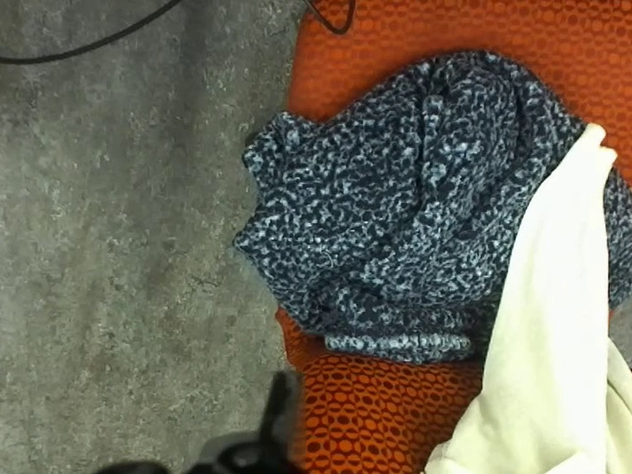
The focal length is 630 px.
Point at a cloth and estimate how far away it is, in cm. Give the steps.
Location: (395, 186)
Opposite edges: (325, 341), (451, 55)
Apparent size = sqrt((451 - 325)^2 + (341 - 55)^2) = 313 px
Actual size: about 33.3 cm
Distance from the camera = focal length * actual size / apparent size = 630 * 33.3 / 313 = 67.0 cm
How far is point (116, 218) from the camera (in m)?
1.292
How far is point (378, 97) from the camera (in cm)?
65.8
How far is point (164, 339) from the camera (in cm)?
143.2
